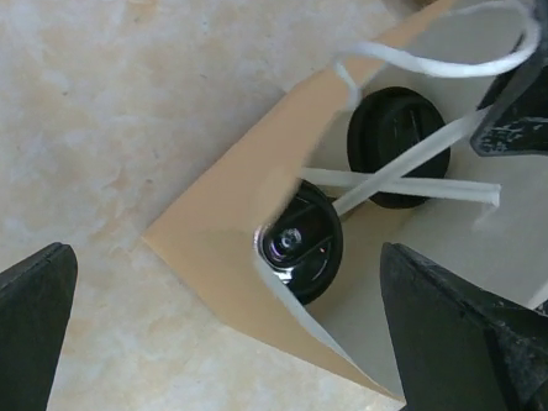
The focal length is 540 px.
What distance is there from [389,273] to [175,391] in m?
0.352

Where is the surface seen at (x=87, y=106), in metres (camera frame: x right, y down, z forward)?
(-0.169, -0.089, 0.466)

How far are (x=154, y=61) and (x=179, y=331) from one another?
0.249 metres

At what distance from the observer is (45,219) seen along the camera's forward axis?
17.24 inches

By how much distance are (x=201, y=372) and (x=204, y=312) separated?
0.050 meters

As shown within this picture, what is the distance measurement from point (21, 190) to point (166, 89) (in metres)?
0.159

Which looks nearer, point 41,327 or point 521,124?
point 41,327

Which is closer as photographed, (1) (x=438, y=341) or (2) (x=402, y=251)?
(1) (x=438, y=341)

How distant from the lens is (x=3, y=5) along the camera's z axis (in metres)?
0.458

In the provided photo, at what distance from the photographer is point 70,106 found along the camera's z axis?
0.461m

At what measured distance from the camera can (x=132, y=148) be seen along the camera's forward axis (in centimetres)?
47.2

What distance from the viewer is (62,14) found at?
18.64 inches

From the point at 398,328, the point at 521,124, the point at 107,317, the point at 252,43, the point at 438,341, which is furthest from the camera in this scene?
the point at 252,43

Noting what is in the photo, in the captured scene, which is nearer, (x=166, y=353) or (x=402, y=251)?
(x=402, y=251)

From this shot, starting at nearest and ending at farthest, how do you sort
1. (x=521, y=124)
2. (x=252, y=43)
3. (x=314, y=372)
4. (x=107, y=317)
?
(x=521, y=124)
(x=107, y=317)
(x=314, y=372)
(x=252, y=43)

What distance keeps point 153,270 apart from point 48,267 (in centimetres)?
34.2

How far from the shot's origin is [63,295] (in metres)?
0.137

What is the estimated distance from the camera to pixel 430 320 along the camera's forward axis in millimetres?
116

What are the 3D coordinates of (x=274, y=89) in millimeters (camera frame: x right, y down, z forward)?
(0, -115, 526)

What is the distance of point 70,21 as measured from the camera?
47.5 centimetres

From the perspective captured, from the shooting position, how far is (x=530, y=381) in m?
0.079

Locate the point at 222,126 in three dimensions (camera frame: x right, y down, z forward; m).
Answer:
(-0.049, -0.075, 0.503)

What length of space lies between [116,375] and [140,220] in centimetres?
13.1
